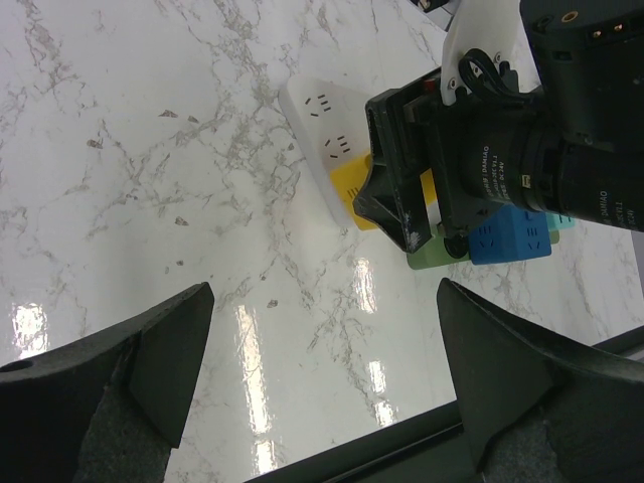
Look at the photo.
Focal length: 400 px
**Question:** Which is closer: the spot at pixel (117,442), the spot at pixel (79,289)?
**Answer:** It's the spot at pixel (117,442).

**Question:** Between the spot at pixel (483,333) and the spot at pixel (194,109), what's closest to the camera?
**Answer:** The spot at pixel (483,333) is in front.

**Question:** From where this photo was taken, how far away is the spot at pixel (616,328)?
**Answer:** It's 62.5 centimeters away.

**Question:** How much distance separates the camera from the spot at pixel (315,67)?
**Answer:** Estimated at 40.8 centimeters.

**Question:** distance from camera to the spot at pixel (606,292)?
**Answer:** Looks like 62.6 centimeters.

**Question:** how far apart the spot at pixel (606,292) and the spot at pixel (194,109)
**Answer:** Estimated: 66.0 centimeters.

